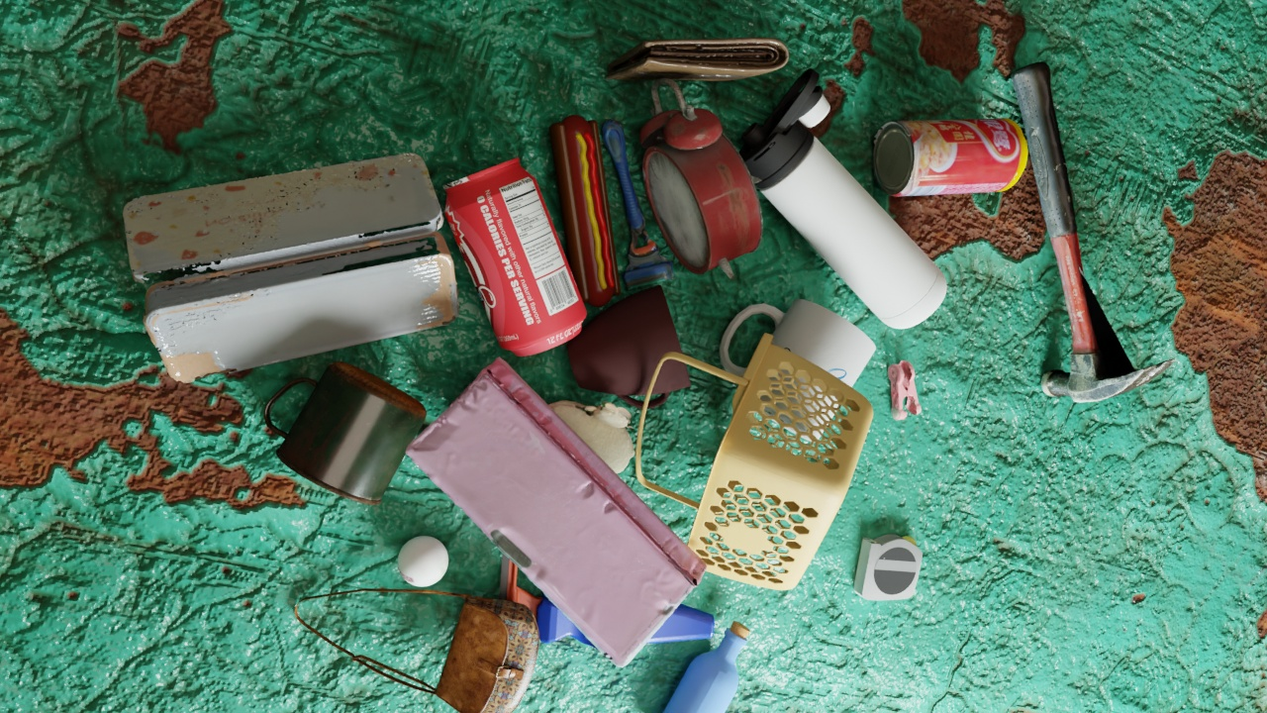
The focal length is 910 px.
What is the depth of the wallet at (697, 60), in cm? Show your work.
Opposite edges: (612, 62), (788, 59)
Physical span ≈ 14.0 cm
Apparent span = √((788 - 612)² + (62 - 59)²) = 176 px
Distance = focal length × physical span / apparent span = 910 × 14.0 / 176 = 72.4 cm
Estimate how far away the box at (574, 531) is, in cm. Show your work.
Opposite edges: (453, 404), (664, 622)
Physical span ≈ 23.0 cm
Apparent span = √((664 - 453)² + (622 - 404)²) = 303 px
Distance = focal length × physical span / apparent span = 910 × 23.0 / 303 = 69.1 cm
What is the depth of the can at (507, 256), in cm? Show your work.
Opposite edges: (479, 170), (550, 349)
Physical span ≈ 15.0 cm
Apparent span = √((550 - 479)² + (349 - 170)²) = 193 px
Distance = focal length × physical span / apparent span = 910 × 15.0 / 193 = 70.7 cm
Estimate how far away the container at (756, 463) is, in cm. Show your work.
Opposite edges: (784, 348), (706, 570)
Physical span ≈ 18.7 cm
Apparent span = √((784 - 706)² + (570 - 348)²) = 235 px
Distance = focal length × physical span / apparent span = 910 × 18.7 / 235 = 72.4 cm
